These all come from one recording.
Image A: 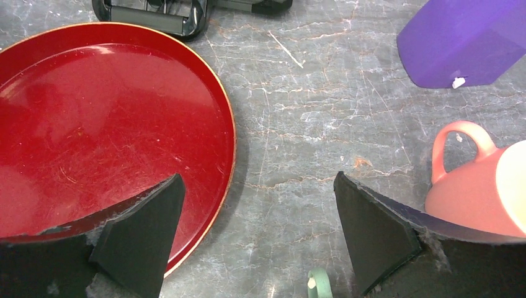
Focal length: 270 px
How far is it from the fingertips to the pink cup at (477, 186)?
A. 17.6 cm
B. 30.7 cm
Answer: A
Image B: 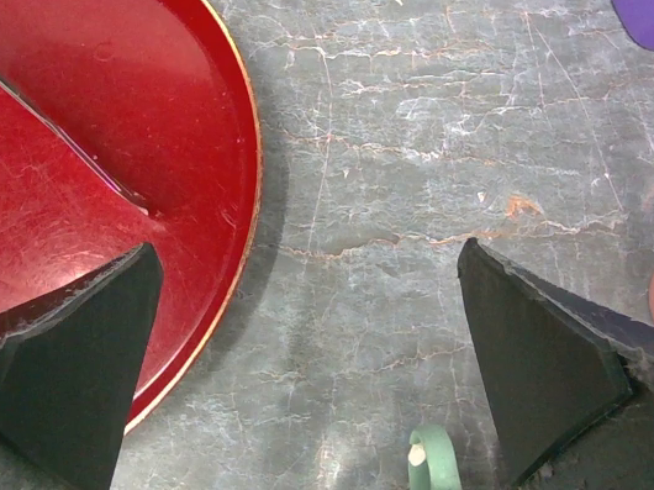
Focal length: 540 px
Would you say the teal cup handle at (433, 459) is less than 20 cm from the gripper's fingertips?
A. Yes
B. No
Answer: A
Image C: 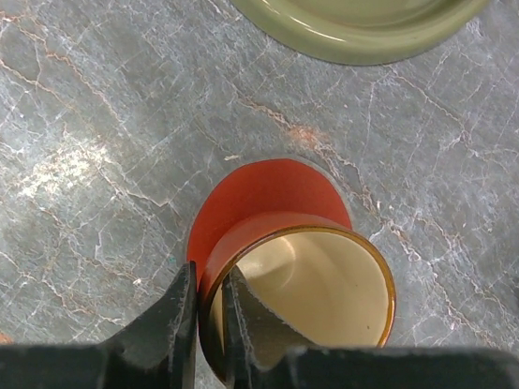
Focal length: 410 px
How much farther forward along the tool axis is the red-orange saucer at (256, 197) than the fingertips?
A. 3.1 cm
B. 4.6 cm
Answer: B
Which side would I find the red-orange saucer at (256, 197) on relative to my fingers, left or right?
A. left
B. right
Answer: B
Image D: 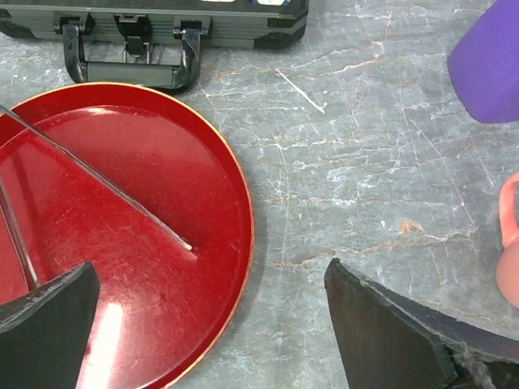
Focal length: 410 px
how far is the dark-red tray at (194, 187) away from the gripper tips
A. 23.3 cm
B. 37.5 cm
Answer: A
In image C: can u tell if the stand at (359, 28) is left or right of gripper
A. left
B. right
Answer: B
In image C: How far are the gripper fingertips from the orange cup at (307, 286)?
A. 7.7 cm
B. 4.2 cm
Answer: B
